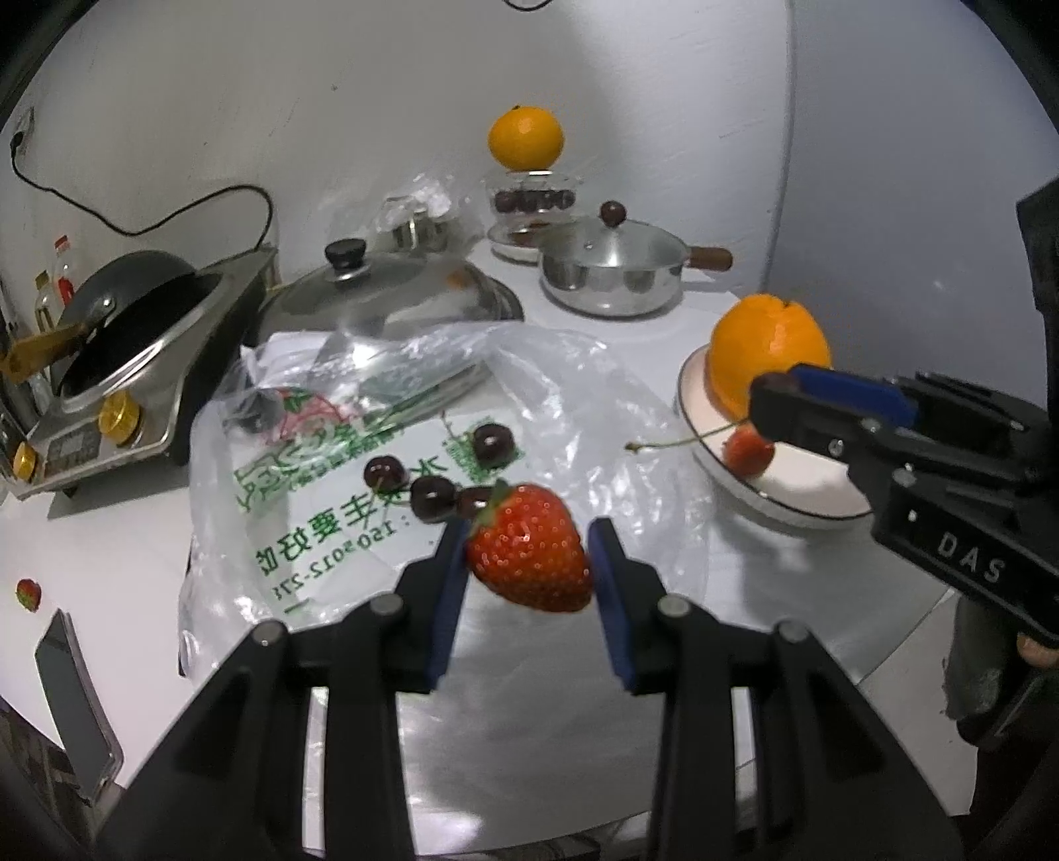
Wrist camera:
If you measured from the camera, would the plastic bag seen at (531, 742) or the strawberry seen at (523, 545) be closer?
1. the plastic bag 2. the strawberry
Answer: 2
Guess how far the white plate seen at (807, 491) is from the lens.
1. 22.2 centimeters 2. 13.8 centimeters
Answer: 1
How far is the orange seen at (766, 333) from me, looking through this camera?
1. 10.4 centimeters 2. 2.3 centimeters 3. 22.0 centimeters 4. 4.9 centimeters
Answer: 3
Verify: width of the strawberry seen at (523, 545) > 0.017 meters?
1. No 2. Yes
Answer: 2
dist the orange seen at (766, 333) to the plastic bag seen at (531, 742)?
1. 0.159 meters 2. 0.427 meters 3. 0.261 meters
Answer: 3
